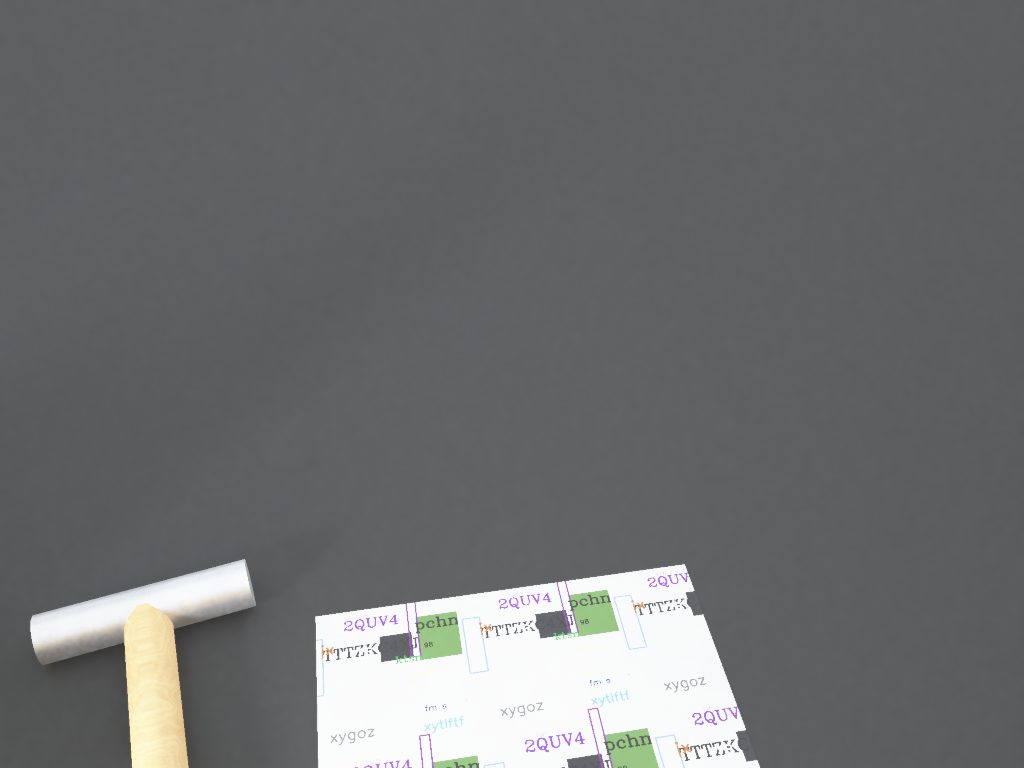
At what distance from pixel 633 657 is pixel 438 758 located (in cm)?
11.4

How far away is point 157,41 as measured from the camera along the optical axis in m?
1.141

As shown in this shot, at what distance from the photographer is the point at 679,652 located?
52.4 cm

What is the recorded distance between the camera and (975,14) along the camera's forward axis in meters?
1.173

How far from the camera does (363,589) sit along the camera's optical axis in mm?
557

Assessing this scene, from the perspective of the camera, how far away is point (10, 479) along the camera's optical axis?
0.624 meters

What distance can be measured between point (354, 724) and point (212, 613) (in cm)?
10.1

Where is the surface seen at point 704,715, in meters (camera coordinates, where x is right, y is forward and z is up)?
(0.097, 0.496, -0.167)

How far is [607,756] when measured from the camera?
0.480m

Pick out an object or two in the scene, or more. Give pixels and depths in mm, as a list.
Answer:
- hammer [146,647]: 500 mm

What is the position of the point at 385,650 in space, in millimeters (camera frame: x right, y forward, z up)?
(-67, 526, -142)

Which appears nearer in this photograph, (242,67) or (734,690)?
(734,690)

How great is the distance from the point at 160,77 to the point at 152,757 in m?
0.821

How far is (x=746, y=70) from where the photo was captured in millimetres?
1064

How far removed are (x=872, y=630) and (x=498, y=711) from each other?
207 mm

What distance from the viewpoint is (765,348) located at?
2.336ft

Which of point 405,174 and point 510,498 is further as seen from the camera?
point 405,174

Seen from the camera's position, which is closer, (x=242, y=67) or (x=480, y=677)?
(x=480, y=677)
